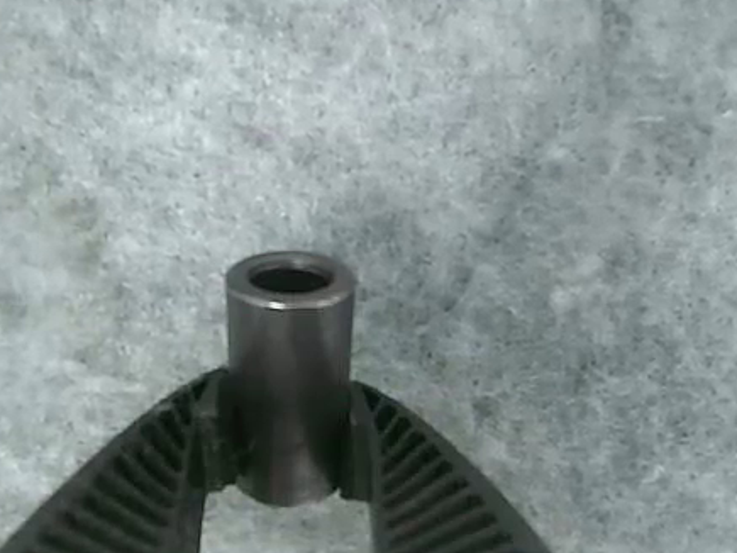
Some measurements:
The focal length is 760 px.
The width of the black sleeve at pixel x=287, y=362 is 18mm.
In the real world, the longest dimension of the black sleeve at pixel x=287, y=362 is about 41mm.
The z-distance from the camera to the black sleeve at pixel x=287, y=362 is 113mm.
